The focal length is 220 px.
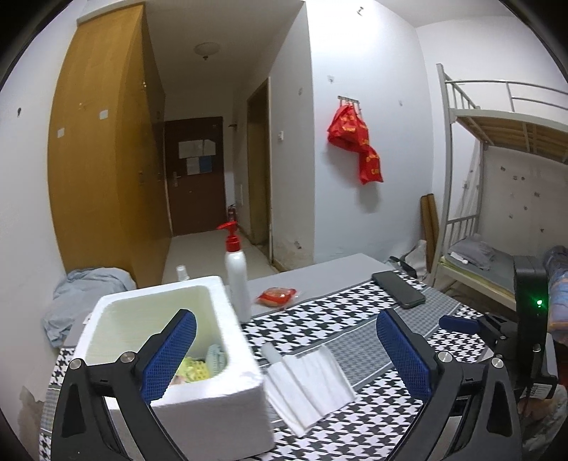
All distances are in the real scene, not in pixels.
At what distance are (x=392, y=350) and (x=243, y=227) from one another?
3.462 metres

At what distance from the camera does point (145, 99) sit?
1.439 m

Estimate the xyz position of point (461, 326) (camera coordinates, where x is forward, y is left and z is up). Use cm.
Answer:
(18.1, -20.6, -9.3)

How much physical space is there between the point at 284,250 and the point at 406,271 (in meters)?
1.137

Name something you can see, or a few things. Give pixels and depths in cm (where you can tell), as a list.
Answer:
- white foam box [198,401]: 10.5 cm
- folded white cloth [309,383]: 26.2 cm
- bunk bed [478,177]

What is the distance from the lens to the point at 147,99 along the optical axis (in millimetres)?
1525

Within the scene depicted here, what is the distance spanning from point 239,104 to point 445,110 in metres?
2.897

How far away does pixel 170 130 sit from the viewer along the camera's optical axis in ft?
9.646

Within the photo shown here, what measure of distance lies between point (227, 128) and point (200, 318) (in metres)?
3.875

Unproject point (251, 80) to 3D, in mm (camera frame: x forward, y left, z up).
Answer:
(2197, 434, 2153)

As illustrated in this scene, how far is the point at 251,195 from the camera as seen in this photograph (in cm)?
283.9

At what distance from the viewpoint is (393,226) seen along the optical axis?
73.91 inches

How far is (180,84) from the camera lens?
8.129 ft

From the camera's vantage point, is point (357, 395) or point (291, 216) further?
point (291, 216)

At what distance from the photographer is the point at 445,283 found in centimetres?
166.7

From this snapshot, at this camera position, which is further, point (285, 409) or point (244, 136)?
point (244, 136)

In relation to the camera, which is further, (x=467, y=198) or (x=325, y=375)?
(x=467, y=198)

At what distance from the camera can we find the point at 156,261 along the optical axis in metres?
1.930
